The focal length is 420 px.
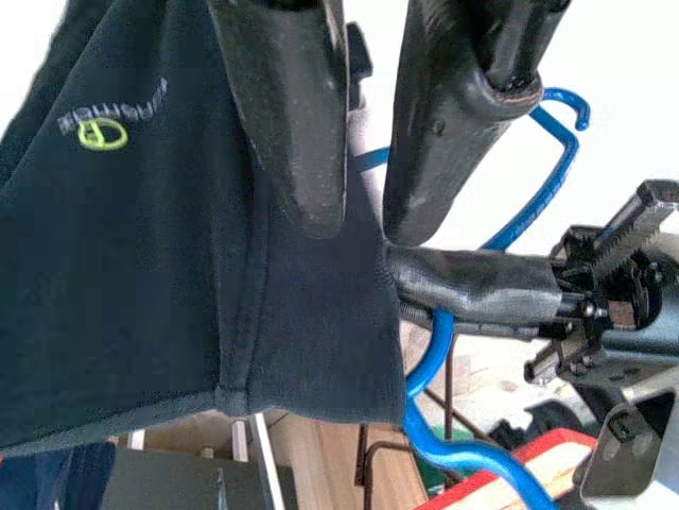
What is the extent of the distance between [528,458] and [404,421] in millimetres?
528

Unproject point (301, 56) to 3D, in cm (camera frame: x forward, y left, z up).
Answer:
(5.8, 0.5, 2.8)

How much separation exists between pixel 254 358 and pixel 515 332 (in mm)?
118

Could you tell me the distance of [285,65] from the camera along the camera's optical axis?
0.06 meters

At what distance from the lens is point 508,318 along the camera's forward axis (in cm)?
18.7

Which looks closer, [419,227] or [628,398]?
[419,227]

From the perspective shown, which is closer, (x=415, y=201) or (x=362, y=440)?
(x=415, y=201)

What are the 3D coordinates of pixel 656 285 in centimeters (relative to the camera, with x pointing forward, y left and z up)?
(16.9, -12.6, -1.0)

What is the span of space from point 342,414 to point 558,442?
0.55 m

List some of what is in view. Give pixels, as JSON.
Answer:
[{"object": "black cloth", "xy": [159, 266]}]

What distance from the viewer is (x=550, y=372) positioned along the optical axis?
20.5 cm

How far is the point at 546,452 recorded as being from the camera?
0.57 meters

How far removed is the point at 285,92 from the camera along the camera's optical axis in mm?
60

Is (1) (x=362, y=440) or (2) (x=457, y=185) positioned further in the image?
(1) (x=362, y=440)

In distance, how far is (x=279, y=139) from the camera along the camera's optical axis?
65 mm

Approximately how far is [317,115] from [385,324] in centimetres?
11.0

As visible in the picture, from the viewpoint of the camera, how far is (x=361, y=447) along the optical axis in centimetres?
98.1

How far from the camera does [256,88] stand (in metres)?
0.06
